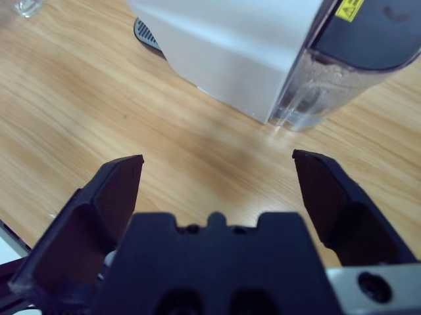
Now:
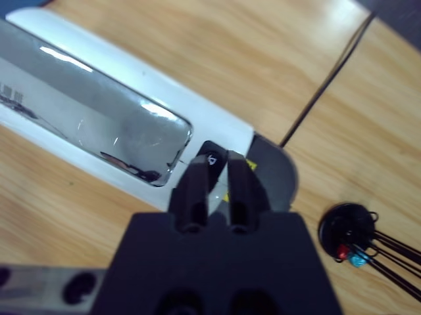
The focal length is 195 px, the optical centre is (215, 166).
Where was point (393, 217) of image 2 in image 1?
out of view
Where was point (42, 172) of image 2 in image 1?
[98, 105]
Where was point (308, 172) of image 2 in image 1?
[403, 105]
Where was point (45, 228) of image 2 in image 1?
[90, 165]
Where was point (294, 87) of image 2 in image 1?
hidden
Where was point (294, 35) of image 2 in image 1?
out of view
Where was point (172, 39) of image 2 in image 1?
out of view
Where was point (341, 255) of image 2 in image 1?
out of view
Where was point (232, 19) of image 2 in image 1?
out of view
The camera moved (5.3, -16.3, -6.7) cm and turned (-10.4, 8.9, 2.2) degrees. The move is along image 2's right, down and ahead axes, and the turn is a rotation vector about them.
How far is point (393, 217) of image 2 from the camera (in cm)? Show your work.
Match in image 1: out of view, so can't triangulate
Estimated depth ≈ 37.7 cm
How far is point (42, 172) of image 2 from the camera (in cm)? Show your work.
Match in image 1: (98, 105)
Lens distortion: small
With the camera's turn undone = (98, 105) rotated by (10.4, -8.9, -2.2) degrees = (36, 59)
Parallax in y = 59 − 172 = -113 px
Pixels from centre = 59 − 166 = -107 px
Depth = (focal length × move down − pixels from centre × move ahead) / parallax = (195 × (-16.3) − (-107) × (-6.7)) / (-113) = (-3178.5 − 716.9) / (-113) = -3895.4 / (-113) = 34.5 cm
